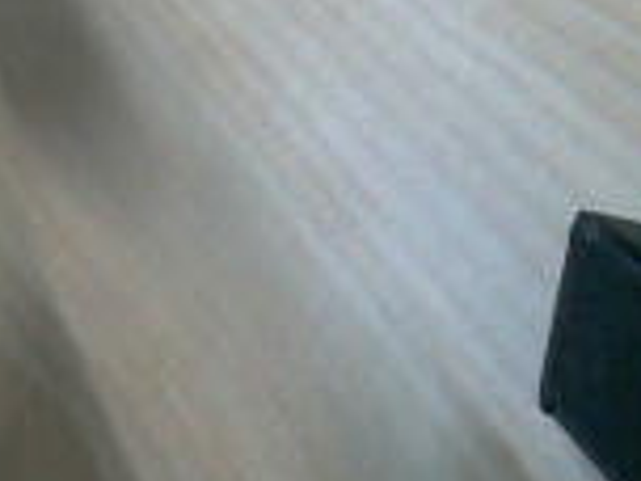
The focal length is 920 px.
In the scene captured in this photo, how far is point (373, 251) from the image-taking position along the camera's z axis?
134 millimetres

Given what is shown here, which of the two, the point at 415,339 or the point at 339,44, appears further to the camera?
the point at 339,44

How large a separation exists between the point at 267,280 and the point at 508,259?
33 mm

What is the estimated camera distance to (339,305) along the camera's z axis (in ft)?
0.427

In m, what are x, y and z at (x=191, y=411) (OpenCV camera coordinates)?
(-0.017, 0.023, 0.122)

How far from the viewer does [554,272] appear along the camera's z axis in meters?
0.134

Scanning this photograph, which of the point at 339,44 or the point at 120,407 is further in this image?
the point at 339,44

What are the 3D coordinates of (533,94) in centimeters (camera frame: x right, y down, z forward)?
(3.1, -2.2, 14.8)

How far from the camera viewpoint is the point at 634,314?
89mm

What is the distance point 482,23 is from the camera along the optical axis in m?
0.154

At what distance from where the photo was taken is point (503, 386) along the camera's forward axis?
0.412 feet

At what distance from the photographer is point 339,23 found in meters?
0.154

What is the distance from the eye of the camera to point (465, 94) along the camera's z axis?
0.484ft

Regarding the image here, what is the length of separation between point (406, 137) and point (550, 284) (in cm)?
3.0

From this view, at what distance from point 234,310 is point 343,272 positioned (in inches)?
0.64

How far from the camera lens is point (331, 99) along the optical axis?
5.78 inches

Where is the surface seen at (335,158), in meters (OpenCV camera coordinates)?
(0.002, -0.012, 0.142)

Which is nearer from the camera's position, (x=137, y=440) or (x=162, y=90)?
(x=137, y=440)
